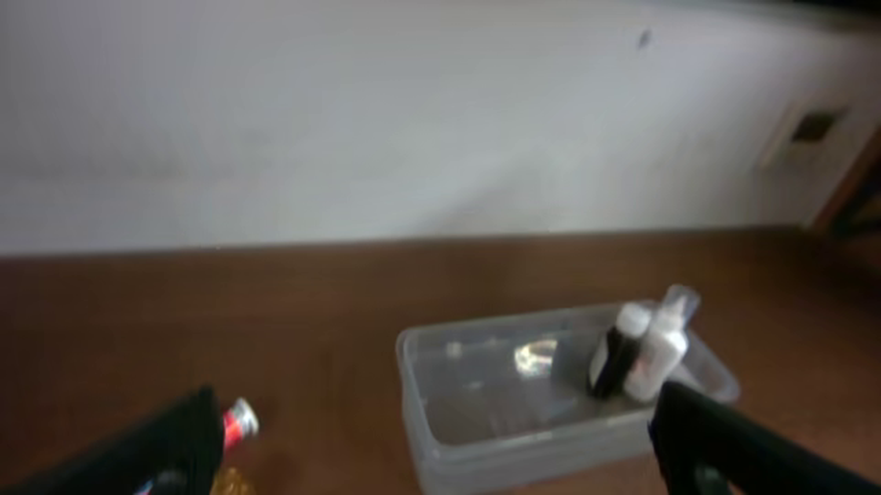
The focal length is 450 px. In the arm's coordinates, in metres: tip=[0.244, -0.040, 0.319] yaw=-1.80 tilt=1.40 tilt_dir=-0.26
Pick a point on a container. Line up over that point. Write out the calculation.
Container: pixel (551, 442)
Going straight down, the gripper lands: below the picture
Error right in the picture: about 0.123 m
Error up in the picture: about 0.142 m
Picture right, in the arm's axes = (cos(yaw), sin(yaw)) = (cos(-1.80), sin(-1.80)) = (-0.227, -0.974)
Picture up, in the arm's axes = (-sin(yaw), cos(yaw)) = (0.974, -0.227)
Move = error right * picture right + error up * picture up = 0.123 * (-0.227, -0.974) + 0.142 * (0.974, -0.227) = (0.110, -0.152) m
New position = tip + move = (0.244, -0.040) + (0.110, -0.152) = (0.354, -0.192) m
Length of the move = sqrt(0.110^2 + (-0.152)^2) = 0.188 m
Lined up already (within 0.02 m)? 0.188 >= 0.02, so no
